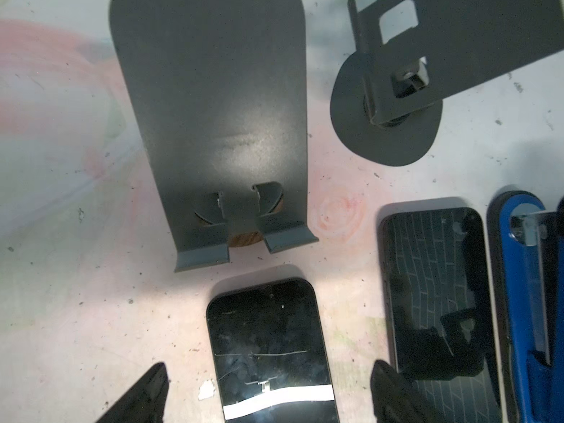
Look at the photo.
Question: From where this photo was taken, how far away is point (194, 67)? [centimeters]
Answer: Approximately 9.0 centimeters

Question: depth from camera for point (500, 204)
[centimeters]
Answer: Approximately 18.6 centimeters

Question: What is the depth value of point (400, 254)? [centimeters]
Answer: Approximately 16.7 centimeters

